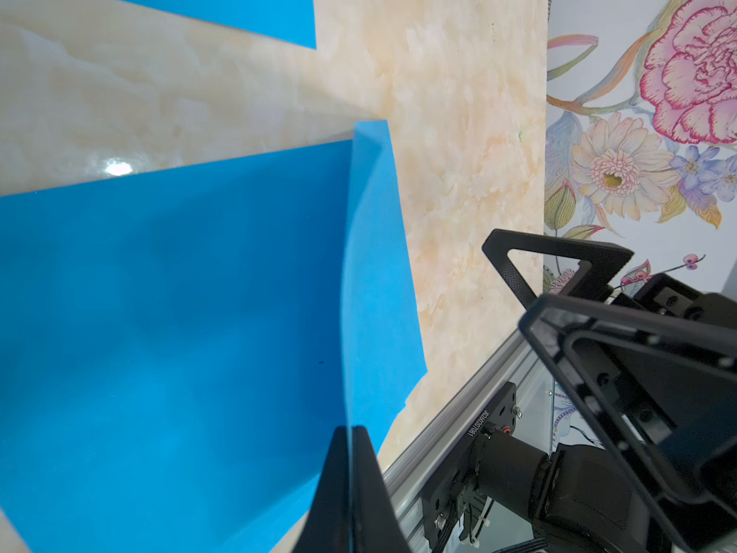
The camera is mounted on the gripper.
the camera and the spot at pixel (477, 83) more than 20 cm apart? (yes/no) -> yes
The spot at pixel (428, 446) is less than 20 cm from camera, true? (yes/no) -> no
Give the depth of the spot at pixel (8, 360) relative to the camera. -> 9.2 cm
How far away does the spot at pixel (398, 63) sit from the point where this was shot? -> 20.6 cm
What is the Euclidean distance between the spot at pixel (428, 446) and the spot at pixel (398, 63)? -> 29.5 cm
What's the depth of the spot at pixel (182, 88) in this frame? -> 11.8 cm
